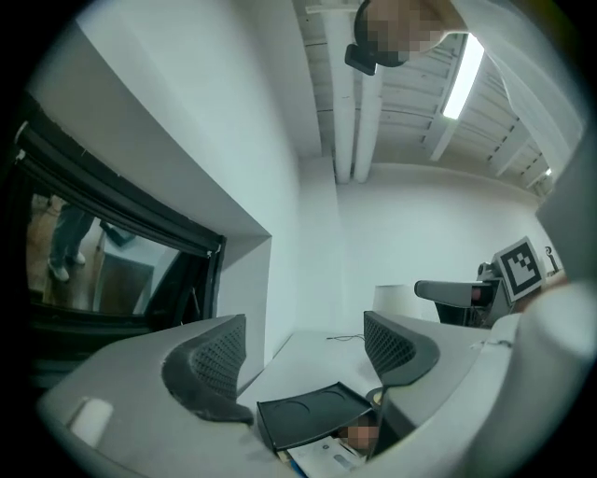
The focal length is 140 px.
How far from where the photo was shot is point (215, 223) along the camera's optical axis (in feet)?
1.82

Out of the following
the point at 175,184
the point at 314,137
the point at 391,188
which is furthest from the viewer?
the point at 391,188

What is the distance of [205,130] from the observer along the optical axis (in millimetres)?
251

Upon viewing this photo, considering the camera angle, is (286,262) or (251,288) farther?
(286,262)

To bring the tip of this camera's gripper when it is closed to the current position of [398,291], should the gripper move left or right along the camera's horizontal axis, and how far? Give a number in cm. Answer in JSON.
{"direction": "right", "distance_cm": 23.5}

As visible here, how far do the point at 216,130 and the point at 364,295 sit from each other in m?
1.45

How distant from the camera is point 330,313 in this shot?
40.80 inches

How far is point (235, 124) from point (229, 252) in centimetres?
57.9

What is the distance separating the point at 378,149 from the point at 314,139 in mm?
873

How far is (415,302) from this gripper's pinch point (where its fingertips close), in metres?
0.33

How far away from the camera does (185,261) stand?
63.8 cm

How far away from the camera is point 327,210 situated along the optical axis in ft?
4.42

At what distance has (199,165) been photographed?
0.25 meters

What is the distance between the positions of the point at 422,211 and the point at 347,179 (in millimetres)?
958

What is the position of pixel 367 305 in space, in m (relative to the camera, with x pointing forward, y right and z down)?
(1.143, 0.626, 0.602)

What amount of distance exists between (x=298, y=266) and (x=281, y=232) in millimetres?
482

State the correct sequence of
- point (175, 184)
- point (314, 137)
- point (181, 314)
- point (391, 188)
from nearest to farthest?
1. point (175, 184)
2. point (181, 314)
3. point (314, 137)
4. point (391, 188)

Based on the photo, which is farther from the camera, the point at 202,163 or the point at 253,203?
the point at 253,203

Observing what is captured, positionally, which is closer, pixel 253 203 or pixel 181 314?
pixel 253 203

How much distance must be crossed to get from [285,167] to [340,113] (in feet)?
2.10

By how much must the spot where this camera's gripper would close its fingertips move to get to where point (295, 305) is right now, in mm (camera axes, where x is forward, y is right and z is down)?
(951, -41, 473)

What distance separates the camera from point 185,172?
265mm

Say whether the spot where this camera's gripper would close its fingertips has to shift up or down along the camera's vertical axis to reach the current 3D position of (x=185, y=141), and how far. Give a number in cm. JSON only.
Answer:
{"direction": "up", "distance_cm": 25.4}

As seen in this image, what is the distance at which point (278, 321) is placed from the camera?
688 millimetres

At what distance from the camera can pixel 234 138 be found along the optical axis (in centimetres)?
37.0

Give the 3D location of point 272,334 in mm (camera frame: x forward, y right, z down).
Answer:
(602, -129, 461)

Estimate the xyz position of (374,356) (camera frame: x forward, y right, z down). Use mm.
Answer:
(64, 45, 69)
